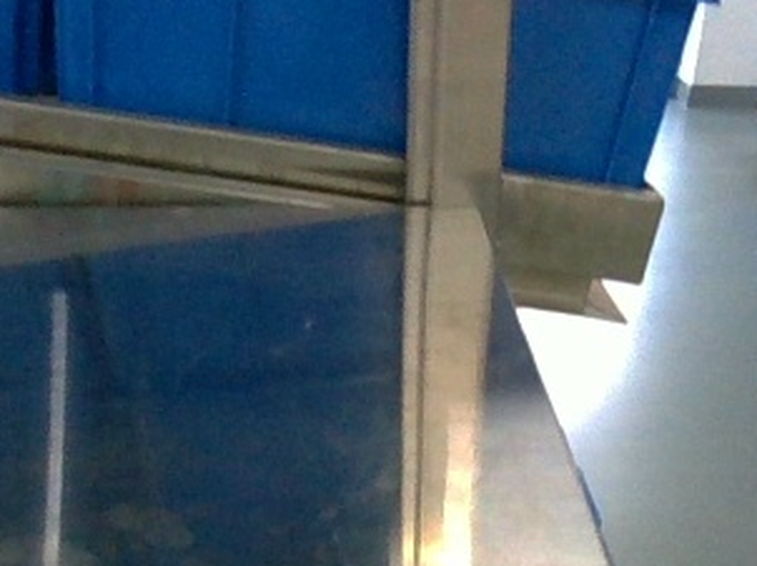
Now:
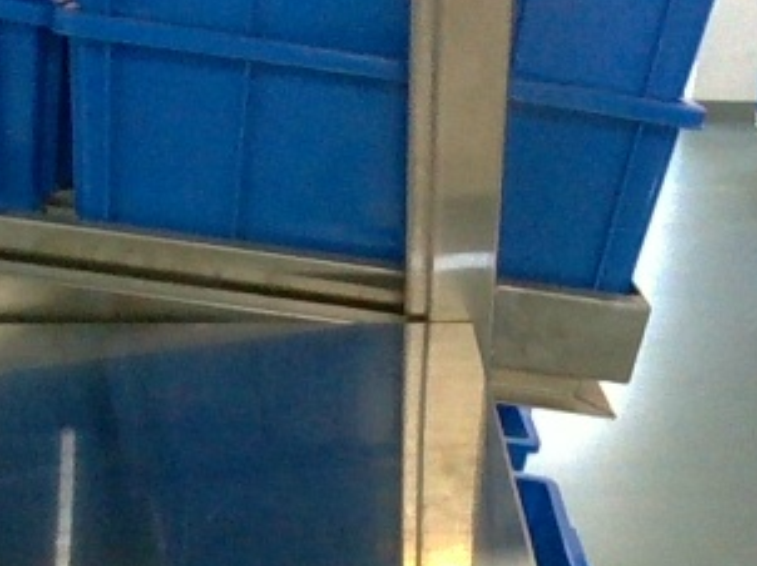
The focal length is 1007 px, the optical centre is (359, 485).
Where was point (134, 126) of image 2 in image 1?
[119, 1]
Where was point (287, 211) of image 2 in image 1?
[281, 96]
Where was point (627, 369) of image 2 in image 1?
[639, 269]
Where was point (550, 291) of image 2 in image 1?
[559, 183]
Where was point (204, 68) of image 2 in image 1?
out of view
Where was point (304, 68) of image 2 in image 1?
out of view
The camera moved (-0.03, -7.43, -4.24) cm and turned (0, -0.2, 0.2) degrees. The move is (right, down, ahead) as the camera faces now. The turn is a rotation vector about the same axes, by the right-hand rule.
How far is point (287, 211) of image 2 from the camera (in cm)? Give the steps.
In image 1: (281, 96)
Lens distortion: small
Corrected for the turn = (281, 96) rotated by (0, 0.2, -0.2) degrees = (283, 96)
Parallax in y = 96 - 211 = -115 px
Pixels from centre = 96 - 485 = -389 px
Depth = (focal length · move down - pixels from centre · move ahead) / parallax = (1007 · (-7.43) - (-389) · (-4.24)) / (-115) = (-7482.01 - 1649.36) / (-115) = -9131.37 / (-115) = 79.4 cm
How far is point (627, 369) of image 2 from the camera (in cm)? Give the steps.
In image 1: (639, 269)
Lens distortion: small
Corrected for the turn = (639, 269) rotated by (0, 0.2, -0.2) degrees = (642, 268)
Parallax in y = 268 - 369 = -101 px
Pixels from centre = 268 - 485 = -217 px
Depth = (focal length · move down - pixels from centre · move ahead) / parallax = (1007 · (-7.43) - (-217) · (-4.24)) / (-101) = (-7482.01 - 920.08) / (-101) = -8402.09 / (-101) = 83.2 cm
